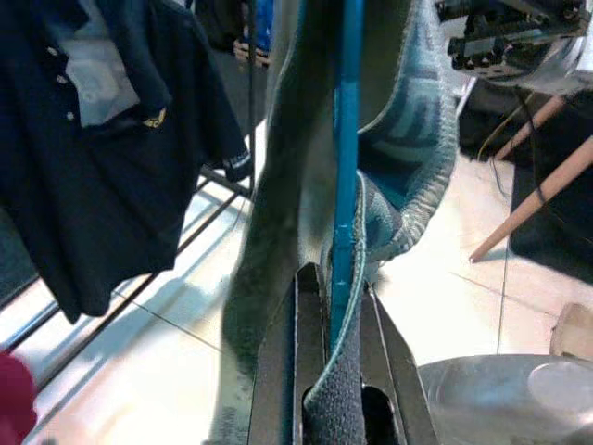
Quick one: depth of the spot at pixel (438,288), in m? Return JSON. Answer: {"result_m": 1.127}
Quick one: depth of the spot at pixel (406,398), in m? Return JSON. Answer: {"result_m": 0.066}
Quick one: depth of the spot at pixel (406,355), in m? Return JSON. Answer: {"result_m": 0.073}
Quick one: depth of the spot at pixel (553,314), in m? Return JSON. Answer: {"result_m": 1.112}
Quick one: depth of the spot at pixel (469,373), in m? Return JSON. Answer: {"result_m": 0.359}
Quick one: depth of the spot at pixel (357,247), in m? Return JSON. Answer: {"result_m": 0.077}
